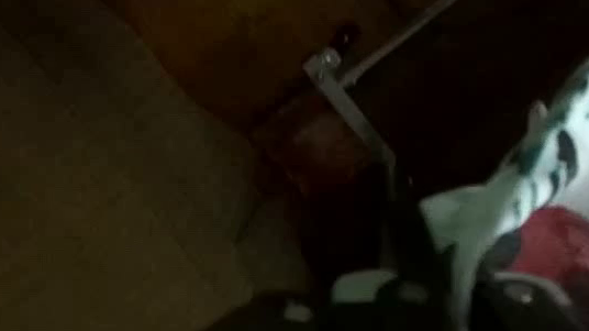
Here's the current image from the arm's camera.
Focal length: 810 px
point 258,263 further than 70 centimetres from cam
(yes/no) yes
For point 357,73 and point 97,128, whose distance to the camera is larger? point 357,73
What is the Euclidean distance between point 54,282 and point 97,128? 15.8 centimetres
please estimate depth for point 399,172 108.6 centimetres
i need the depth for point 300,327 12.1 centimetres
depth of point 54,282 76.7 centimetres
Point 253,62 and point 357,73: distance? 16.4 centimetres
So how far away from us is point 253,62 in this picture? 117.1 centimetres
